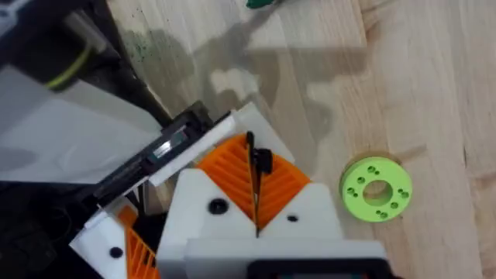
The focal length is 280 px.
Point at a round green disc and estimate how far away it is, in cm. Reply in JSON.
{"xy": [377, 208], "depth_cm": 37.2}
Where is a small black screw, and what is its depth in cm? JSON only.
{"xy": [218, 205], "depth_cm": 14.3}
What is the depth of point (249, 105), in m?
0.198
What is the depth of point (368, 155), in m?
0.375
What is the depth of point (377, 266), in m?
0.103
